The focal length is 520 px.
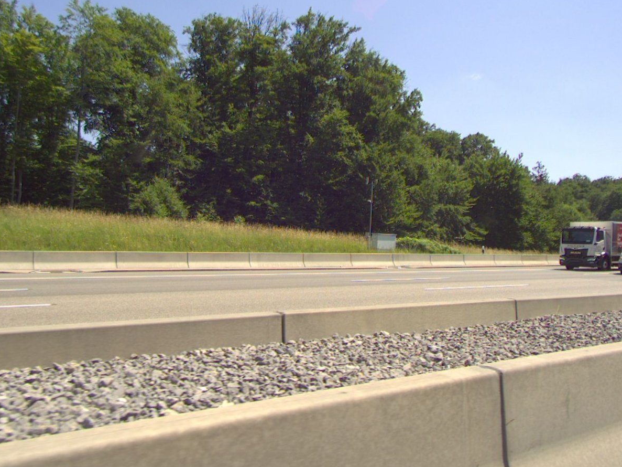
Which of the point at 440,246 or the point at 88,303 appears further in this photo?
the point at 440,246

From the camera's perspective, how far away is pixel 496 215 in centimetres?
6948

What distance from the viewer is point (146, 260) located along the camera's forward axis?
2335cm

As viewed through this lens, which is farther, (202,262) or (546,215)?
(546,215)

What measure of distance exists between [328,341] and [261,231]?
30.3 metres

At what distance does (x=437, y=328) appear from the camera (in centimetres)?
560

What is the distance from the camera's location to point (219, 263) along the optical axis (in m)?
25.3

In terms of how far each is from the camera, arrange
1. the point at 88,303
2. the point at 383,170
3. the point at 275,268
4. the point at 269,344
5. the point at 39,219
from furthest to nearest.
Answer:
the point at 383,170, the point at 39,219, the point at 275,268, the point at 88,303, the point at 269,344

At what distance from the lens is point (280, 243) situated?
3364cm

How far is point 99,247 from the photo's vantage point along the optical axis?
2583 centimetres

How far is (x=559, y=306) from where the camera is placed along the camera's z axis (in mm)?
7395

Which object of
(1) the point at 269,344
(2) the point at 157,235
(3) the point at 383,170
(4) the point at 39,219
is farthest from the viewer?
(3) the point at 383,170

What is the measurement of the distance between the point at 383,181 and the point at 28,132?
3933 centimetres

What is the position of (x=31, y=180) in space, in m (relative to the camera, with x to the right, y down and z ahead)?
(-39.49, -7.24, 68.87)

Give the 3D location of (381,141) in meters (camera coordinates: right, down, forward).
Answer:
(6.72, -8.63, 51.81)

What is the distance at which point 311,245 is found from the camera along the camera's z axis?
116ft

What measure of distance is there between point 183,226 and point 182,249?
6.84 m

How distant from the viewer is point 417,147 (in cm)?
6453

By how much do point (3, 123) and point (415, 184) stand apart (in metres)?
51.2

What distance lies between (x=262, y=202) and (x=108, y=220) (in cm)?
2419

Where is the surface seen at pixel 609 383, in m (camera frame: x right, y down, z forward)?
(1.88, 0.92, 3.53)

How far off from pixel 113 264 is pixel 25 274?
526 cm

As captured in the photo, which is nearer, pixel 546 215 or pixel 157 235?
pixel 157 235
